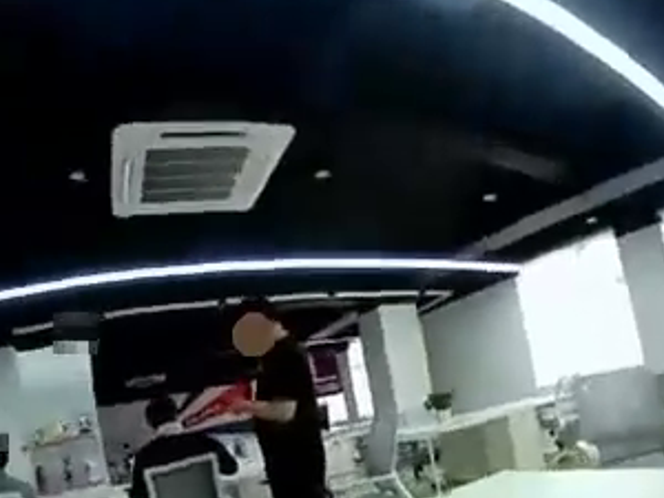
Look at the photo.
How much farther off is point 237,266 than point 465,120?
A) 7.2 feet B) 4.0 feet
B)
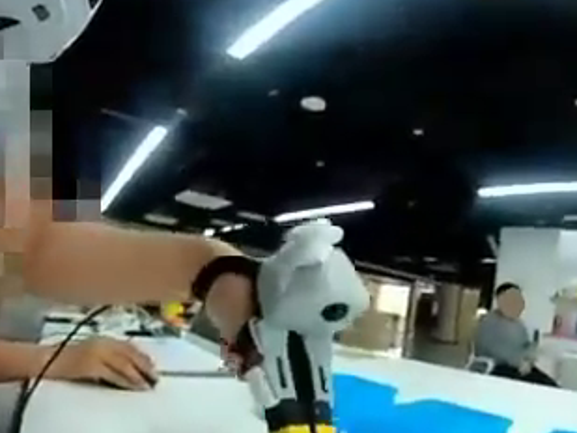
How much farther off is point 574,327 than point 118,428?
A) 2.2 feet B) 3.4 feet C) 8.6 feet D) 5.4 feet
C)
